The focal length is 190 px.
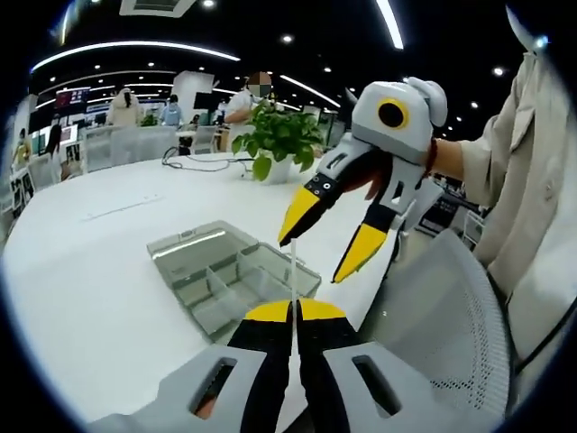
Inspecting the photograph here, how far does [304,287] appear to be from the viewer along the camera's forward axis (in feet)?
0.835

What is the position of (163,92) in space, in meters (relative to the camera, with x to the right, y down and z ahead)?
(-4.081, -3.883, 3.979)

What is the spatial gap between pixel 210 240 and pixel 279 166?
19.15 inches

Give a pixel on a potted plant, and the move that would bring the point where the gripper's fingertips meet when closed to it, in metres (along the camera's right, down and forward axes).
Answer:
(279,139), offset (-0.055, -0.335, 0.532)

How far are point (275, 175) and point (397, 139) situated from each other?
0.615 metres

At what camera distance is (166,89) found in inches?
155.67

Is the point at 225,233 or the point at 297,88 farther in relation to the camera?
the point at 297,88

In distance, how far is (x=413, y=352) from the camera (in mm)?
138

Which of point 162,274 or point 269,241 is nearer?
point 162,274

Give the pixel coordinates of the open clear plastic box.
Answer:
(222, 280)

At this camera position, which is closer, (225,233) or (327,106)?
(225,233)

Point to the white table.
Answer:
(98, 297)

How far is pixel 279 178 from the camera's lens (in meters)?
0.746

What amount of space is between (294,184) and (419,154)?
0.672 meters

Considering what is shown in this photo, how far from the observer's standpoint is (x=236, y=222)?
42.6 cm

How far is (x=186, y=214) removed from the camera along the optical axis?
1.355ft

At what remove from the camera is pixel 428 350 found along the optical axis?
0.401ft

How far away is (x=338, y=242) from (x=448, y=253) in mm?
257

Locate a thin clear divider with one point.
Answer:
[294, 266]

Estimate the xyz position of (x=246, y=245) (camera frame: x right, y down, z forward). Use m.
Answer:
(-0.078, 0.050, 0.308)

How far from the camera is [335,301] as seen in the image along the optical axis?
10.50 inches
